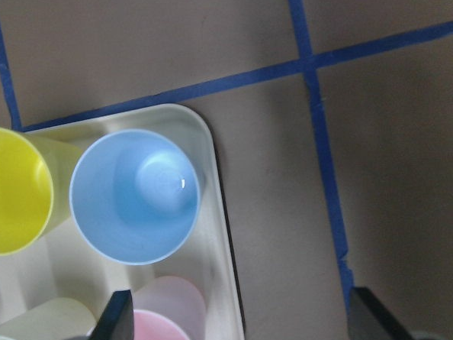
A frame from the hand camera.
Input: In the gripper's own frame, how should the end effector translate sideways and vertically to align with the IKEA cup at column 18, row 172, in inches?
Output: Left 6.3 in, then up 1.7 in.
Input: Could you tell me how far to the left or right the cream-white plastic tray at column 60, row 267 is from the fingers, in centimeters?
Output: Left 14.0 cm.
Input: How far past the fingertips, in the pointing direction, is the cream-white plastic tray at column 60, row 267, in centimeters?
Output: About 13.2 cm.
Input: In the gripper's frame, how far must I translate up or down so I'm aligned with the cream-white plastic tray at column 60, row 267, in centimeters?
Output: Down 4.0 cm.
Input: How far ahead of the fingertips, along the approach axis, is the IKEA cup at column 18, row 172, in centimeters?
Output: About 11.4 cm.
